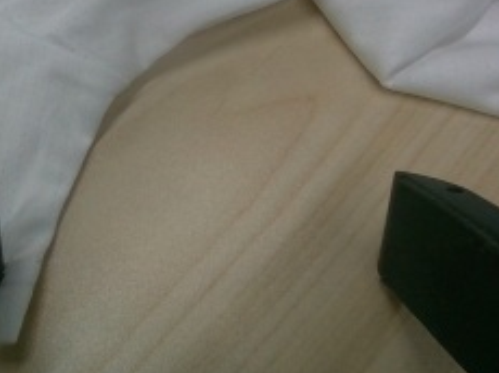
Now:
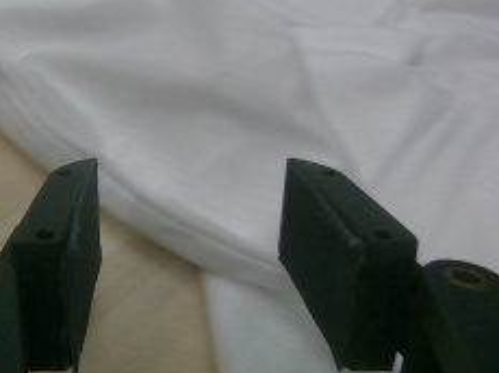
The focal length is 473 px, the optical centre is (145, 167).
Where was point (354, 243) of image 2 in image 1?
on the gripper
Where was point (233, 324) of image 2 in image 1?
out of view
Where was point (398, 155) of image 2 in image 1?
out of view
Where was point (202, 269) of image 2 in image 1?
out of view
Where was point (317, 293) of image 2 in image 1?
on the gripper
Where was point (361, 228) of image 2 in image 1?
on the gripper
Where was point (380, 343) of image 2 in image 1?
on the gripper
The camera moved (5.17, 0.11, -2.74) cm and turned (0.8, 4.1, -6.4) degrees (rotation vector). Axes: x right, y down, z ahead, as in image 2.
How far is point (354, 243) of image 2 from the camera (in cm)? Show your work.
Same point in image 1: it moves with the camera, so can't triangulate
Depth ≈ 7.2 cm
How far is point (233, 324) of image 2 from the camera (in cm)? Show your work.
Same point in image 1: out of view, so can't triangulate
Depth ≈ 12.8 cm
